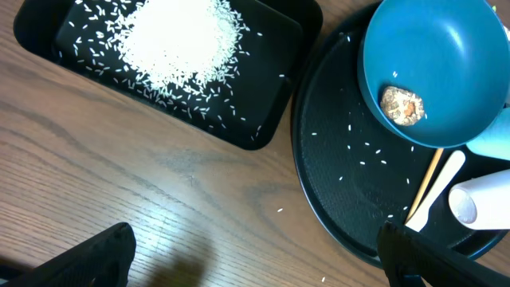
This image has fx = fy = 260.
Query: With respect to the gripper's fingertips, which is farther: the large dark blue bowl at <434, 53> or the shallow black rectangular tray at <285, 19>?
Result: The large dark blue bowl
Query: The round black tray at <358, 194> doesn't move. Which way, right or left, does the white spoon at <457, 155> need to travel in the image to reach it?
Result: Left
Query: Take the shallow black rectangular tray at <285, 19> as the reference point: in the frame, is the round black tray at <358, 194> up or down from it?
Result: Down
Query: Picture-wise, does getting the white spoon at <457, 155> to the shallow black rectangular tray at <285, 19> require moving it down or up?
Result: Up
